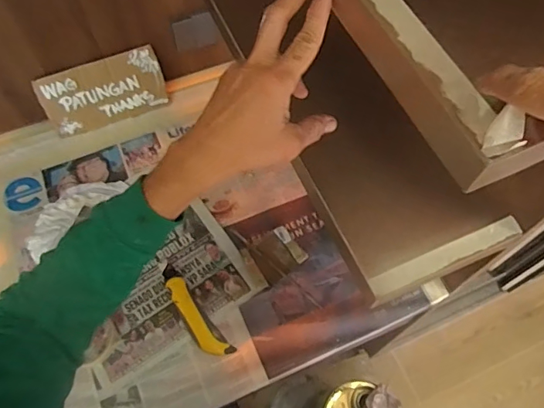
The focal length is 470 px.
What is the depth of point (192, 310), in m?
0.732
